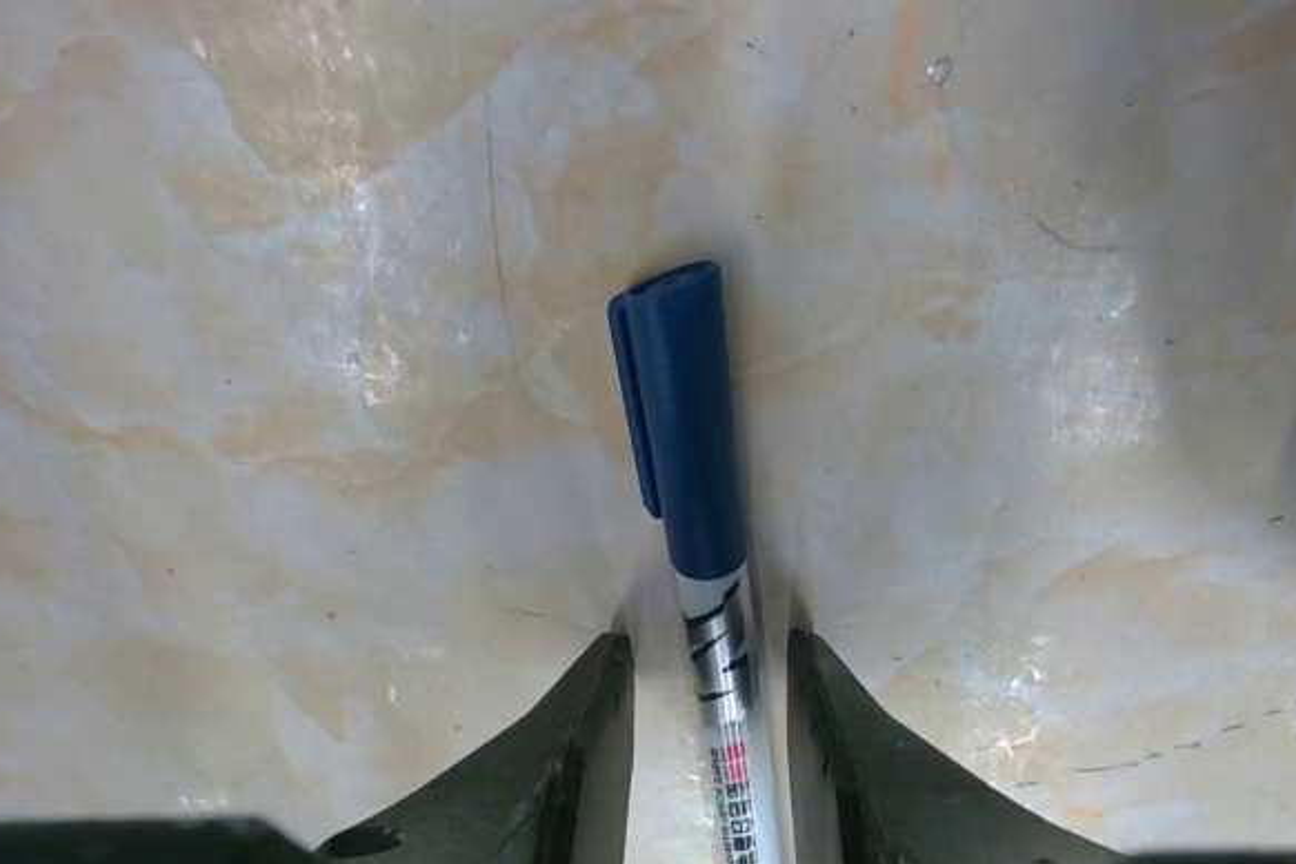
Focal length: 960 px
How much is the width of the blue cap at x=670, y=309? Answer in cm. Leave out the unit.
1.4
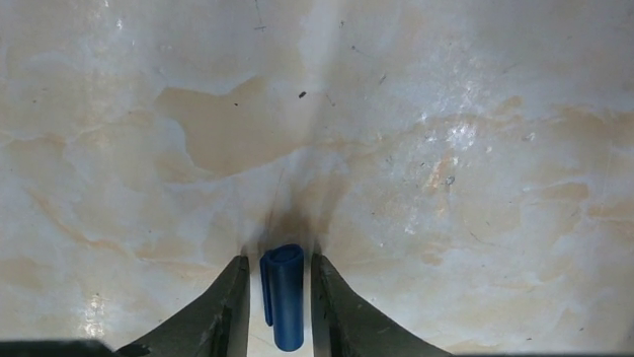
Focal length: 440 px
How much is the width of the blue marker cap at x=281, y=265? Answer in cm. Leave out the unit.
1.4
